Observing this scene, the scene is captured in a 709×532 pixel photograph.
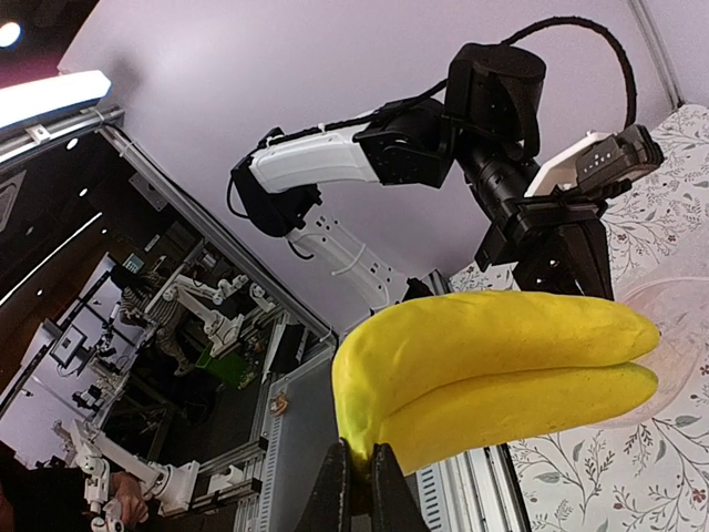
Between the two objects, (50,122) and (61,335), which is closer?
(50,122)

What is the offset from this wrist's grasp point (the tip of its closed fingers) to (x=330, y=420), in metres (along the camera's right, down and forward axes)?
(-0.051, 0.260, 0.618)

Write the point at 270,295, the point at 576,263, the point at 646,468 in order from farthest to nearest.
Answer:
the point at 270,295, the point at 646,468, the point at 576,263

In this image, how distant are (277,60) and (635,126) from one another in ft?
1.974

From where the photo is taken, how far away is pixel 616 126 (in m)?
0.654

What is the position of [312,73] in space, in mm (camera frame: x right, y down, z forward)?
(-76, -339, 614)

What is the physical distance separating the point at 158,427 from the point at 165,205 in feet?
9.867

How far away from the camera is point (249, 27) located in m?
0.564

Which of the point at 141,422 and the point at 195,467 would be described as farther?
the point at 141,422

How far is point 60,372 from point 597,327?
12.499ft

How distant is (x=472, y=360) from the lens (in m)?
0.135

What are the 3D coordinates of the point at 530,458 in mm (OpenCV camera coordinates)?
(218, 243, 395)

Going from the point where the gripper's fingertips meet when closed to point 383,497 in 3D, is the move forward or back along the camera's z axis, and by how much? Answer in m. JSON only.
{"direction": "back", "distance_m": 0.027}

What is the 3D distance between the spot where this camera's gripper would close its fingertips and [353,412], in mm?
13

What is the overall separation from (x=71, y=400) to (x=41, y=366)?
0.446 m

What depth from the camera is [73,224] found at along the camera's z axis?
138.65 inches

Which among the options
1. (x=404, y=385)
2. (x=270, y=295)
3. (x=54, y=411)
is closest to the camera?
(x=404, y=385)

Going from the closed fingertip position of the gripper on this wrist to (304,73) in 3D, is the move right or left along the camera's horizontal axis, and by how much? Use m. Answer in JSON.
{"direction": "left", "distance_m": 0.094}

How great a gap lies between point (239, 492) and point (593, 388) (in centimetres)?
79.6

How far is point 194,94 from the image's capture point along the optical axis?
619mm

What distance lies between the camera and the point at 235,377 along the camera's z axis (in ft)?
9.573

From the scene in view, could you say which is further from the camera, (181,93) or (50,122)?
(181,93)

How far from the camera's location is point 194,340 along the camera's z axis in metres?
3.358

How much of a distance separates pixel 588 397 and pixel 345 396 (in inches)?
4.48

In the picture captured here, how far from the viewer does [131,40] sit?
55.3 centimetres

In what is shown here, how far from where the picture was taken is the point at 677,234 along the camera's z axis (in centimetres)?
43.2

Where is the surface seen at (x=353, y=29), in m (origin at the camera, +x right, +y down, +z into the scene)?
(-0.003, -0.410, 0.576)
